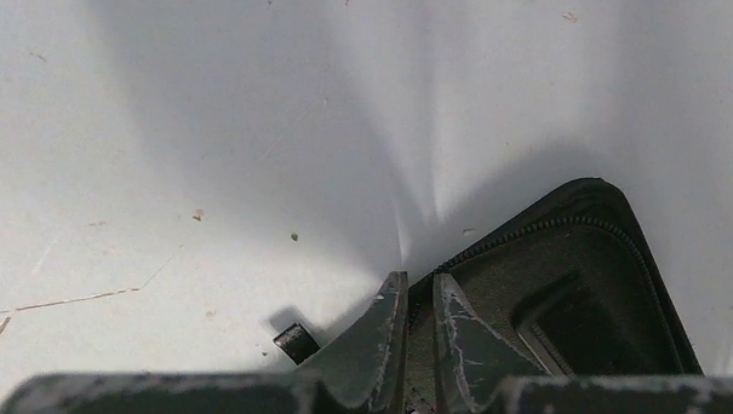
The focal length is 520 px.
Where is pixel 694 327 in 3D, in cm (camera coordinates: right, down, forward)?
(12.7, 4.6, 18.5)

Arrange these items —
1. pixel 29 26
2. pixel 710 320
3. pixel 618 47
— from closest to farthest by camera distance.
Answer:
pixel 29 26
pixel 618 47
pixel 710 320

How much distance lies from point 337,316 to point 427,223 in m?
0.04

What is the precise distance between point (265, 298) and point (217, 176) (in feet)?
0.12

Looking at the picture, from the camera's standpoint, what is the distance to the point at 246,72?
0.12 meters

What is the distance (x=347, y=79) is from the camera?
0.425 feet

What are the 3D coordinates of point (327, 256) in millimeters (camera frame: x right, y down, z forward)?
(-10, 14, 146)

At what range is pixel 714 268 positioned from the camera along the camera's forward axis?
0.18 meters

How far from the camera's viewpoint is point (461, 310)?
108 millimetres

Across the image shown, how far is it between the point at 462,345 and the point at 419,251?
2.50 inches

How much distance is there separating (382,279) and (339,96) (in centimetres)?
5.4

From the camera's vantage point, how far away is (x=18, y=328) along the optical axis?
138 millimetres

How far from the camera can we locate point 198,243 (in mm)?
138

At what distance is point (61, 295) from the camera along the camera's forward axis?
0.14 metres

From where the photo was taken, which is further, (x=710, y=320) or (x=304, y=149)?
(x=710, y=320)

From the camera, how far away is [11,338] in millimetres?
139

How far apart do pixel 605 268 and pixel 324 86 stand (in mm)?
96

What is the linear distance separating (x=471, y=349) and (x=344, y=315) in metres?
0.07

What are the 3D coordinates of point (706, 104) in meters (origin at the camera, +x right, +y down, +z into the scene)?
(0.106, -0.032, 0.150)

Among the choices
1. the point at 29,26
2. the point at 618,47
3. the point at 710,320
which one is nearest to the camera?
the point at 29,26

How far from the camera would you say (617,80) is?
14.2cm

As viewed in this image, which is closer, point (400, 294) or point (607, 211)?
point (400, 294)

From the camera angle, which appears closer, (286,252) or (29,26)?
(29,26)
